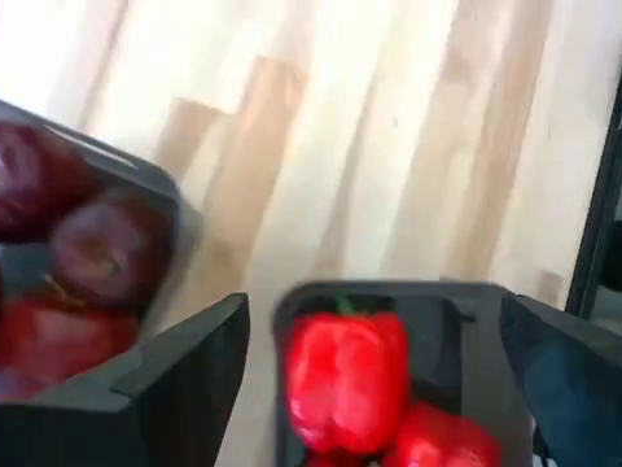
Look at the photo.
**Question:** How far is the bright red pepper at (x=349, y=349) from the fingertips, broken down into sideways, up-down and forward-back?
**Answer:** 0.5 cm left, 7.8 cm down, 9.6 cm forward

